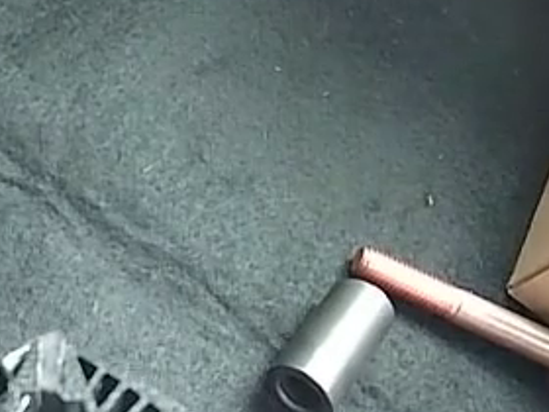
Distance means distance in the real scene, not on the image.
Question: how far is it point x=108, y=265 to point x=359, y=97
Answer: Around 10.5 centimeters, point to point.

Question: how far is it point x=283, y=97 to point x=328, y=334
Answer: Around 8.2 centimeters, point to point.

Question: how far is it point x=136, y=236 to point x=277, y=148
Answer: Around 5.5 centimeters, point to point.

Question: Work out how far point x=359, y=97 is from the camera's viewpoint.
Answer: Its depth is about 27.6 centimeters.

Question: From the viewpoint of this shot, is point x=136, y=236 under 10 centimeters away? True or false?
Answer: false

